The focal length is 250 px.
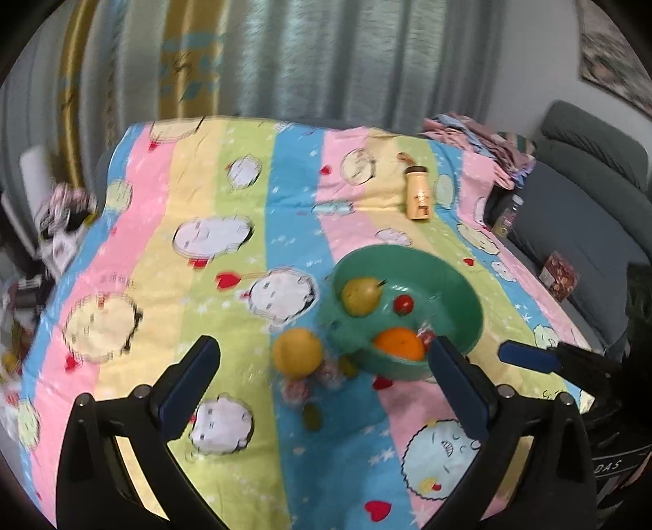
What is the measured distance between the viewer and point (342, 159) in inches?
22.55

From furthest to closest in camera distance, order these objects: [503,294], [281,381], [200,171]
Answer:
[200,171] → [503,294] → [281,381]

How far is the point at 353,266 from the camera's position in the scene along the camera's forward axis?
1.152 feet

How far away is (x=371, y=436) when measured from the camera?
21.5 cm

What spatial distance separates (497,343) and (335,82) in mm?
1028

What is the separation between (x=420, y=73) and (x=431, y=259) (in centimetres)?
107.8

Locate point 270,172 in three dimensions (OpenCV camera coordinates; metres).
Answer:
(-0.133, -0.222, 0.549)

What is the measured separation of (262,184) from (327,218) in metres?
0.18

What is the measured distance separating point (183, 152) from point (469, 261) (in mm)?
711

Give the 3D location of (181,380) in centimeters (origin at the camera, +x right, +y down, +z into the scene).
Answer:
(-5.1, 4.0, 7.0)

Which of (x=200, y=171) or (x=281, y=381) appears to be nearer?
(x=281, y=381)

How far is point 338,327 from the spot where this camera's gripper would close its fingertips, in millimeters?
127

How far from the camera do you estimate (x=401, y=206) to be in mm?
657

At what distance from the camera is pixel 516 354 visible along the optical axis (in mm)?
142

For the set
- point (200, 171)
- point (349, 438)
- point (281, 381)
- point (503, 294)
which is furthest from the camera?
point (200, 171)

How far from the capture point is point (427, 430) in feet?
0.72

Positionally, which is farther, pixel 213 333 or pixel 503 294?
pixel 503 294

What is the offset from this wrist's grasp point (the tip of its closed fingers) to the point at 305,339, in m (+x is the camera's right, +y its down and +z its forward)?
(-0.022, 0.038, 0.112)

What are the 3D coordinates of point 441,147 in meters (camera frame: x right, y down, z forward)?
(0.361, -0.376, 0.666)

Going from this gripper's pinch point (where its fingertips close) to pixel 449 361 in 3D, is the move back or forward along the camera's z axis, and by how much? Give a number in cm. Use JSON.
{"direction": "back", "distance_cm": 4.4}

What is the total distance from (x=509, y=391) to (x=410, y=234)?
0.53 meters

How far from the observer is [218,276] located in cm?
37.7

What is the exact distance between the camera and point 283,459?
0.19 metres

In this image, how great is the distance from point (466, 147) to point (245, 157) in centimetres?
68.7

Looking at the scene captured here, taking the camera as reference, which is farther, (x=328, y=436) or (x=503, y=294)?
(x=503, y=294)

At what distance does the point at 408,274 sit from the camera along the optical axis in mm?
384

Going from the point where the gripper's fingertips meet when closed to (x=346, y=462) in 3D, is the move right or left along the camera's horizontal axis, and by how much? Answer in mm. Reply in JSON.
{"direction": "right", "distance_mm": 20}
